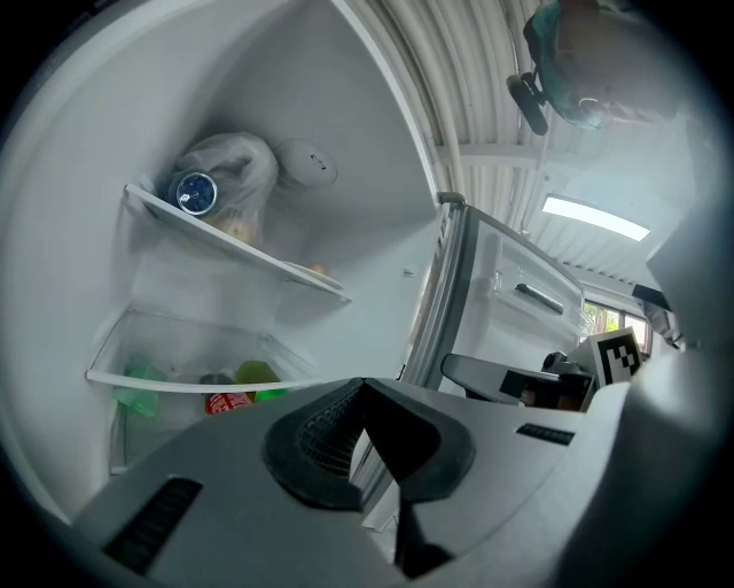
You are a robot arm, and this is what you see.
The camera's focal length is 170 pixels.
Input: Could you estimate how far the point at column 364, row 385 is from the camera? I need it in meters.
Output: About 0.098 meters.
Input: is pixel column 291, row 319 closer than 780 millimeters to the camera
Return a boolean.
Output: True
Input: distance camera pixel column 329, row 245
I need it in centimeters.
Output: About 48.7 centimeters.
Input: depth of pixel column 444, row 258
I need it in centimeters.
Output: About 32.0 centimeters.
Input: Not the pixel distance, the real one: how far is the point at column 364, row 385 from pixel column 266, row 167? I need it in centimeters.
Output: About 34.3 centimeters.
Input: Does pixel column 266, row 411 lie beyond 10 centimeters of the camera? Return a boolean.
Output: False
